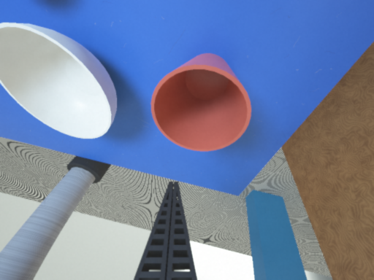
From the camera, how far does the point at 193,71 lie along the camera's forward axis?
0.192m

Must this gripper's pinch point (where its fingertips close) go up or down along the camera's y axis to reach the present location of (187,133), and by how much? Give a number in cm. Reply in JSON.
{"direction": "up", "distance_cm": 4.4}

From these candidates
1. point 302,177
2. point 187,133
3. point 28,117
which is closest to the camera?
point 187,133

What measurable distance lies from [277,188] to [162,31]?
6.903 feet

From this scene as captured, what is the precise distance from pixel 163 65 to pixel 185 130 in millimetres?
95

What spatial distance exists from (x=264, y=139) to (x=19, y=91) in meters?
0.363

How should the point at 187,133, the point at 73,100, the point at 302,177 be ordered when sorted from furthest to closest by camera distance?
the point at 302,177
the point at 73,100
the point at 187,133

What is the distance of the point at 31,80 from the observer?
0.697 feet

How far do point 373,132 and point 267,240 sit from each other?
1661mm

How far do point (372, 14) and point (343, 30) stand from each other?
0.019m

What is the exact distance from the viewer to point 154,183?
226.4 centimetres

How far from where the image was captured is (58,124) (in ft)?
0.769

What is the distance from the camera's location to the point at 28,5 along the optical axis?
0.179 metres

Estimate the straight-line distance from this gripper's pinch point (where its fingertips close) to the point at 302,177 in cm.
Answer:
46.3

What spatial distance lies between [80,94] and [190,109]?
0.188 m

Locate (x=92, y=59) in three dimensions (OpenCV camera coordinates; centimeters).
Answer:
(-10.5, -8.9, 16.8)

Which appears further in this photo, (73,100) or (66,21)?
(73,100)

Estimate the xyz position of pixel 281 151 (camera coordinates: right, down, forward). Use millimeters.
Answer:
(892, 114, 1429)

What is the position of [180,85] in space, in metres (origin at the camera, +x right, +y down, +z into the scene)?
(-0.008, -0.068, 0.189)

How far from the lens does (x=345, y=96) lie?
36.0 centimetres

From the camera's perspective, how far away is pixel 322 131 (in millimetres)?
401

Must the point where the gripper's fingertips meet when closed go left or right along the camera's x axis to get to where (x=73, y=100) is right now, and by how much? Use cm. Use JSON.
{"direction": "left", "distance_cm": 17.5}

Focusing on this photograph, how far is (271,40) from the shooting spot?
16.1 centimetres

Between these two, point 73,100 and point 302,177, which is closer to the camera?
point 73,100

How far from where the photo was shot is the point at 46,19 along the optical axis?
18.7 cm

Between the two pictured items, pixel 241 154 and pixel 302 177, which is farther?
pixel 302 177

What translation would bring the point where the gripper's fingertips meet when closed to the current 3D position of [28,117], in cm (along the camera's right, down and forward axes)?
(-32.5, -8.3, 19.4)
